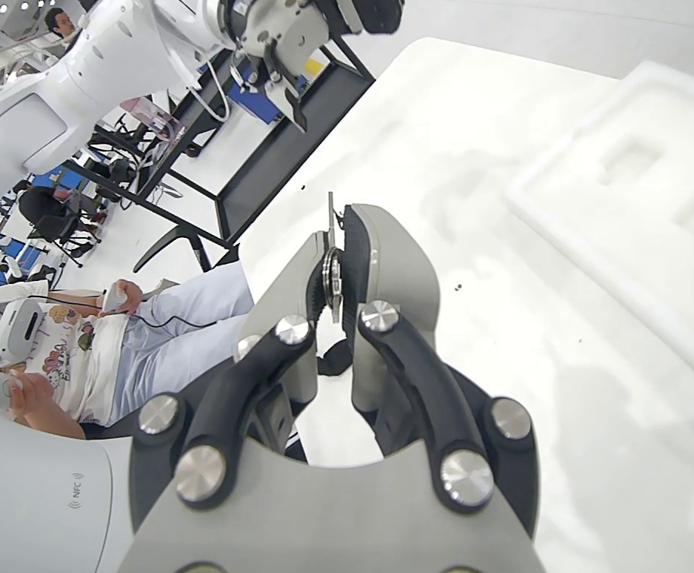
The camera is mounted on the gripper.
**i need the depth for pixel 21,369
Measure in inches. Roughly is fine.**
Around 30 inches

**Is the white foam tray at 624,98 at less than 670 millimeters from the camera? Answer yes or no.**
Yes

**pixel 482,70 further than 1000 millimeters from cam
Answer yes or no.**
No

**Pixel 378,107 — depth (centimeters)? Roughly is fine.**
Around 66 centimeters

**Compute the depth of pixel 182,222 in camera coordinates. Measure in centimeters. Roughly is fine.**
Around 112 centimeters

